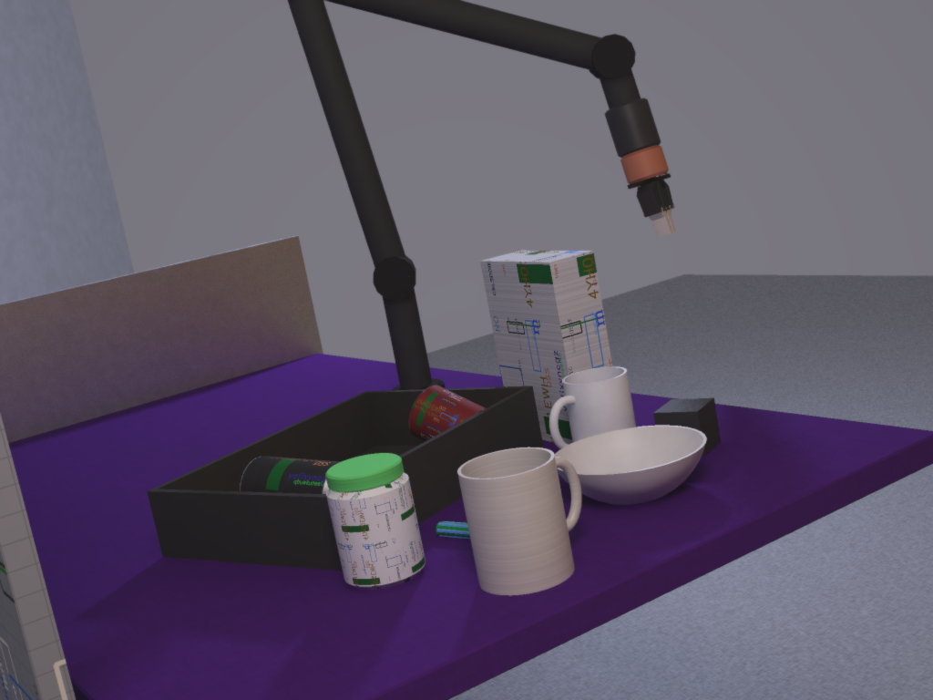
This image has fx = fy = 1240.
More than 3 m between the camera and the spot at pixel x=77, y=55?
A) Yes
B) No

A)

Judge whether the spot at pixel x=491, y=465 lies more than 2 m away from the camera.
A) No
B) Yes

A)

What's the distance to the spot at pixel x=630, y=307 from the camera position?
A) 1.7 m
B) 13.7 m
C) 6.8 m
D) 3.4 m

C)

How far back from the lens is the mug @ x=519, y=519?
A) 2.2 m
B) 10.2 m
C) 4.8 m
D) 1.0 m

D)

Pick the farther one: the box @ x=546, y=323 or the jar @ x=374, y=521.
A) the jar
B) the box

B)

